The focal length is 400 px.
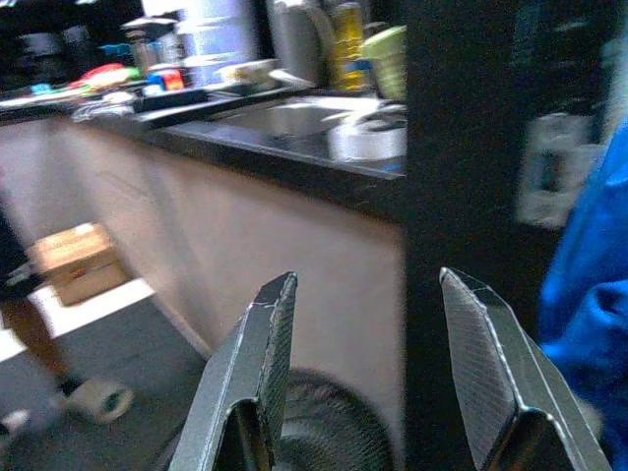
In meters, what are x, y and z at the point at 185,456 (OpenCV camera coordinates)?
(-0.019, 0.034, 0.061)

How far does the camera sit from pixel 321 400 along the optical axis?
1.684ft

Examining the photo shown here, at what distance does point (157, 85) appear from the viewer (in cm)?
107.6

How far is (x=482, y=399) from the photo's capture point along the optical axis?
0.077 metres

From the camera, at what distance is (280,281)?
97mm

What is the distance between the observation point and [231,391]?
6.8 centimetres

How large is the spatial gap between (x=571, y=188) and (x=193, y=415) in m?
0.243

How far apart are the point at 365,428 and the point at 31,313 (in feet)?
2.912

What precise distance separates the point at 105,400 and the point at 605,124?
1189 mm

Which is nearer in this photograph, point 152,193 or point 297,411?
point 297,411

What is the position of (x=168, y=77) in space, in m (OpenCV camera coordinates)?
(-0.409, -0.447, 1.131)

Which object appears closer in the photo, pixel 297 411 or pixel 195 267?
pixel 297 411

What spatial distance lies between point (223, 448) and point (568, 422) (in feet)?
0.181

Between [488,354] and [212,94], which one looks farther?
[212,94]

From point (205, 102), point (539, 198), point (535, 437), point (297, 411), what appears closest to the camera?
point (535, 437)

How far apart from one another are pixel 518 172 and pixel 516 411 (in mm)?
219

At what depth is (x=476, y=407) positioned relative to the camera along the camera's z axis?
8.0 cm

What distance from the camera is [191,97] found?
95.0cm

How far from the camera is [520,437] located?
2.60 inches

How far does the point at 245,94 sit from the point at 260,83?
9.9 cm

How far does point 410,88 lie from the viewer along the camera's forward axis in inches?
11.16

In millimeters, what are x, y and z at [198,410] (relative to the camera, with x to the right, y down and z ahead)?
(-20, 30, 68)

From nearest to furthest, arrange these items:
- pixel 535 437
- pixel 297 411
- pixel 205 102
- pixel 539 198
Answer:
pixel 535 437 → pixel 539 198 → pixel 297 411 → pixel 205 102
